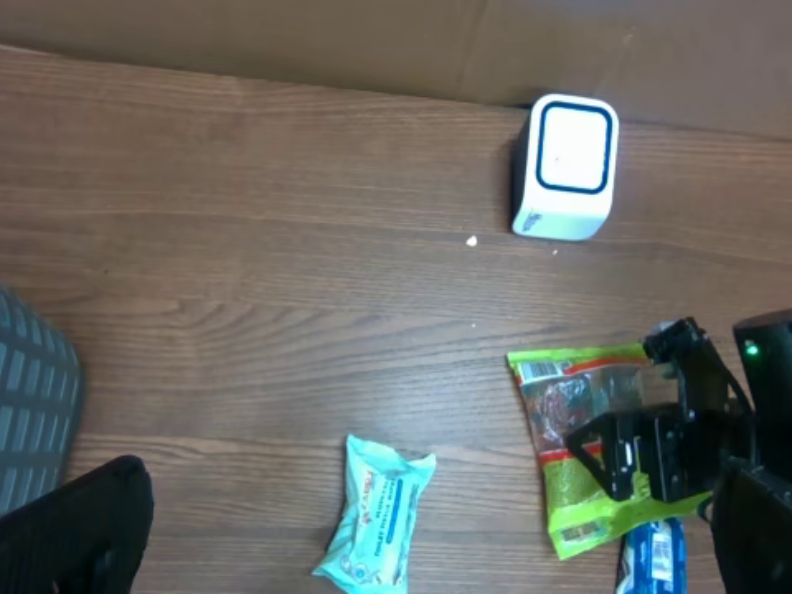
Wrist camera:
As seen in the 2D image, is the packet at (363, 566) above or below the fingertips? below
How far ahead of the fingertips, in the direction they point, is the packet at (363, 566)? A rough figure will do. 0.21 metres
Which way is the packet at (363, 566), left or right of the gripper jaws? left
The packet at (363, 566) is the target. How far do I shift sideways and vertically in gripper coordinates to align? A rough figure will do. left by 0.05 metres, then down by 0.30 metres
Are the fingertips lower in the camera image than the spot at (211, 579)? no
